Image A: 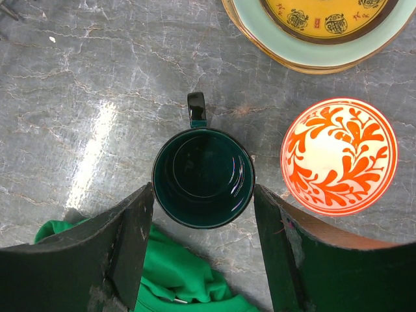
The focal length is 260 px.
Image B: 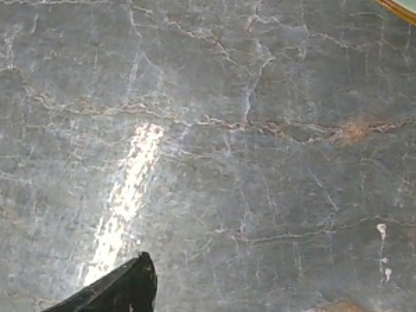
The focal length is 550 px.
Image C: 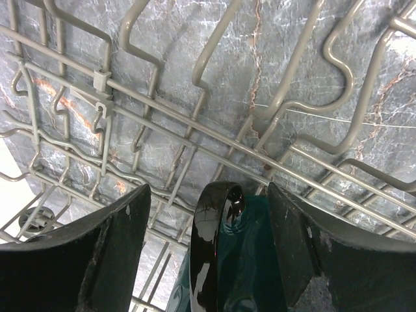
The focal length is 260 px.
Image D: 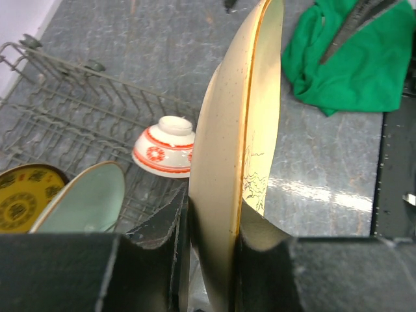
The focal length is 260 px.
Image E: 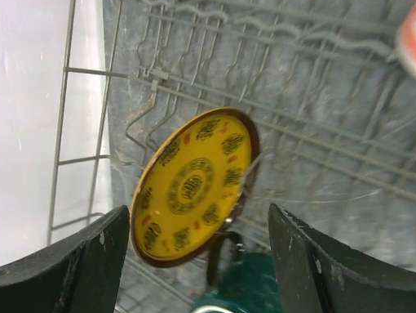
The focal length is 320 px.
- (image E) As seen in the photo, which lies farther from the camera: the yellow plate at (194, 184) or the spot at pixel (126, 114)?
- Between the yellow plate at (194, 184) and the spot at pixel (126, 114), the object deeper in the scene is the spot at pixel (126, 114).
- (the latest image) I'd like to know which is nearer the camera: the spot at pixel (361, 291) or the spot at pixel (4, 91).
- Between the spot at pixel (361, 291) and the spot at pixel (4, 91), the one more in the foreground is the spot at pixel (361, 291).
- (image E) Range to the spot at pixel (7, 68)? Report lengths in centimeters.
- The scene depth at the spot at pixel (7, 68) is 34.4 cm.
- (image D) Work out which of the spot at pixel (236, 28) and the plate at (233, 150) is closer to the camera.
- Of the spot at pixel (236, 28) and the plate at (233, 150), the lower depth value goes to the plate at (233, 150).
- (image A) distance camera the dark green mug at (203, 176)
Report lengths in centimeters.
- The dark green mug at (203, 176) has a depth from the camera of 29.4 cm.
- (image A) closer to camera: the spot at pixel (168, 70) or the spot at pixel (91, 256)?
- Comparing how far the spot at pixel (168, 70) and the spot at pixel (91, 256) are from the camera, the nearer is the spot at pixel (91, 256).
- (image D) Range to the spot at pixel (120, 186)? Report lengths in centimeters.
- The z-distance from the camera to the spot at pixel (120, 186) is 38.5 cm.
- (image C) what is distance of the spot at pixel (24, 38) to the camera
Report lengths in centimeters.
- The camera is separated from the spot at pixel (24, 38) by 14.8 cm.
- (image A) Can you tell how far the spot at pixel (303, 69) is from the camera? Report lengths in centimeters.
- The scene depth at the spot at pixel (303, 69) is 26.2 cm.
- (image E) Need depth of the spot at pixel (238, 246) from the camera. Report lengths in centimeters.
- The range from the camera to the spot at pixel (238, 246) is 31.3 cm.
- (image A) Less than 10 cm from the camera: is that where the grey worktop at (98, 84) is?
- no
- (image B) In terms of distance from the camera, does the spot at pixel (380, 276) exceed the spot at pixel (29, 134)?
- no
